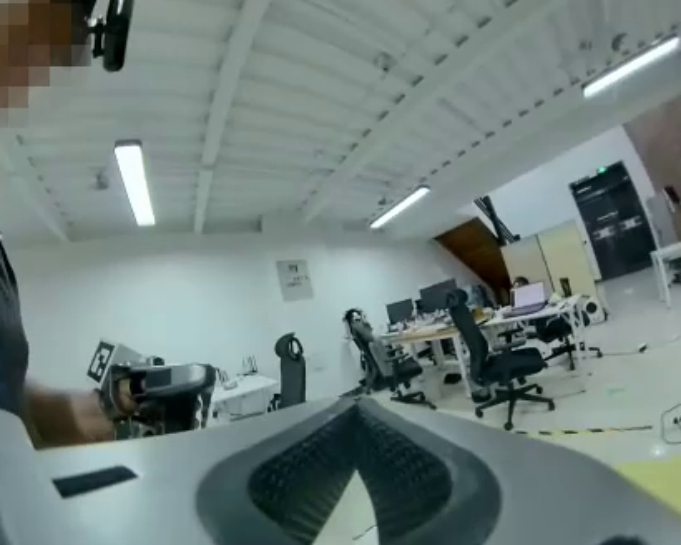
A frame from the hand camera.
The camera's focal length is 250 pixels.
Camera-to-pixel x=264, y=281 range in m? A rough figure will do.
Maybe 3.5 m.
How much is the distance from pixel x=352, y=344 to pixel x=251, y=283 in m? A rough figure will do.
About 1.8 m.
How far from the camera would you say pixel x=399, y=183 is in m? A rough figure will do.
Its depth is about 3.8 m.
closest to cam between pixel x=352, y=344 and pixel x=176, y=255?
Going with pixel x=176, y=255.
